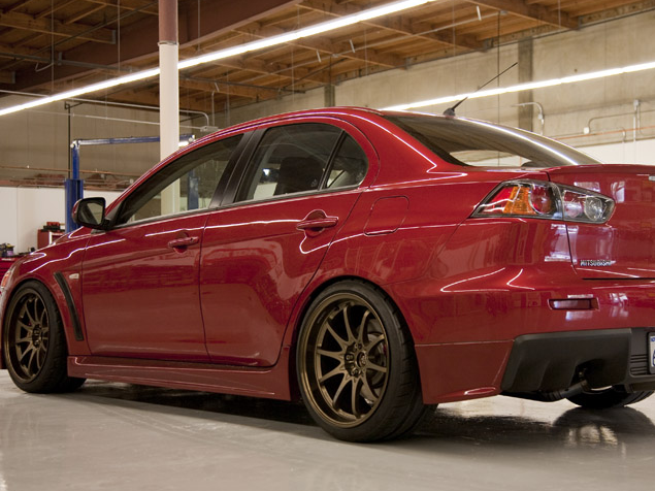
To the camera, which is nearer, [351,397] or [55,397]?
[351,397]

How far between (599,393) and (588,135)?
14.8m

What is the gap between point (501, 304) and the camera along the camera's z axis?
289 centimetres

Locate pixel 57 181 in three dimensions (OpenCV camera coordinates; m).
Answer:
(-7.07, -1.69, 24.39)

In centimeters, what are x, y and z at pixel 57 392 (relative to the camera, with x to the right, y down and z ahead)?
(-143, 78, 491)

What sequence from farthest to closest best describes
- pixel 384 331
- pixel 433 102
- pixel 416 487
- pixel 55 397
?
1. pixel 433 102
2. pixel 55 397
3. pixel 384 331
4. pixel 416 487

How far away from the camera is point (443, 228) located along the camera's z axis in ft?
10.0

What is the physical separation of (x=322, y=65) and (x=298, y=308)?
66.7 feet

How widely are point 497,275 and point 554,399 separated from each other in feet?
2.76

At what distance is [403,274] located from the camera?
311 centimetres

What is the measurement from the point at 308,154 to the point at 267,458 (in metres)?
1.30

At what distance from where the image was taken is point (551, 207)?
116 inches

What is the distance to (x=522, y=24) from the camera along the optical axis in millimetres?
19021

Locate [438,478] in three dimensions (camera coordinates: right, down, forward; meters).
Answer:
(0.34, 0.71, 2.77)

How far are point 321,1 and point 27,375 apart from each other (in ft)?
44.4

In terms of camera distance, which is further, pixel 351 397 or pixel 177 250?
pixel 177 250

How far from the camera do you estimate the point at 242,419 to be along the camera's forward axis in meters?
3.97

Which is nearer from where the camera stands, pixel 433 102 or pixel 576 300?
pixel 576 300

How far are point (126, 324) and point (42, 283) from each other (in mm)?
781

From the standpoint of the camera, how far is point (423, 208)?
315cm

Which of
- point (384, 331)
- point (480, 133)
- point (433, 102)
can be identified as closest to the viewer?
point (384, 331)

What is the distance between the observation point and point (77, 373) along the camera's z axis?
4635 mm

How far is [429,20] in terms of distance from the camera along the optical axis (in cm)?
1896
